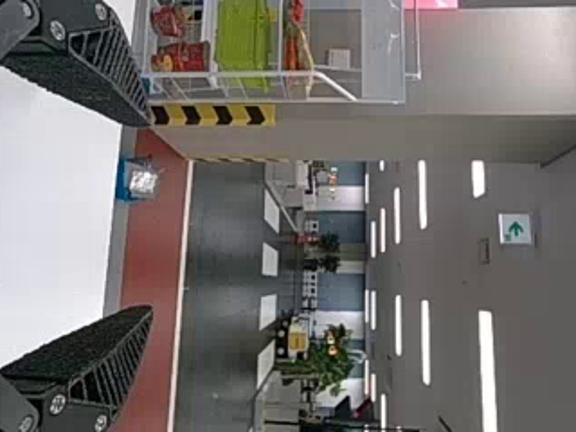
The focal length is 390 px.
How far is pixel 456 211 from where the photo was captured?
15.924 feet

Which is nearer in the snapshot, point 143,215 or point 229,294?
point 143,215

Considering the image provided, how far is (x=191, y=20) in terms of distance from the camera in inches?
92.86

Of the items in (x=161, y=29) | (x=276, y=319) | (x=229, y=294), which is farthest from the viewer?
(x=276, y=319)

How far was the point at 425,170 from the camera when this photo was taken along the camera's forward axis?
645.8 centimetres

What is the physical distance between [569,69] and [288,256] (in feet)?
28.960

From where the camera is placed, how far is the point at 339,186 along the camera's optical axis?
11.742m

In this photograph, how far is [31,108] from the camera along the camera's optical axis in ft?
1.417

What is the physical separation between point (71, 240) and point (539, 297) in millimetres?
3258

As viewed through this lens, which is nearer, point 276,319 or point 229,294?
point 229,294

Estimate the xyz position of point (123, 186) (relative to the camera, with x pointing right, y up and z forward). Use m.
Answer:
(-0.856, 0.155, 2.063)

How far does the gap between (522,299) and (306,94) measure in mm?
2612

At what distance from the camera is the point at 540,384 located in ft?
9.257

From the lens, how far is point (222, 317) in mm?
4310

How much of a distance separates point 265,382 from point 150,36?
261.65 inches

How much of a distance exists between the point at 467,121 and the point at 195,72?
1.529 m

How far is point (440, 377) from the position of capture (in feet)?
17.613

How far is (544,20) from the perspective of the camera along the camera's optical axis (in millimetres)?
2157

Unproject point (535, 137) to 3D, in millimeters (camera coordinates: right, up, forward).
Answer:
(1534, 486, 2346)

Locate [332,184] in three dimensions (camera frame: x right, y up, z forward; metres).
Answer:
(1.327, 0.944, 11.673)

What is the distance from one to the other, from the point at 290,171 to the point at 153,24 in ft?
19.649

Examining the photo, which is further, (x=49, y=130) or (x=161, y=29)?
(x=161, y=29)

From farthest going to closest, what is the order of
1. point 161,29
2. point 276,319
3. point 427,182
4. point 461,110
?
point 276,319 → point 427,182 → point 461,110 → point 161,29
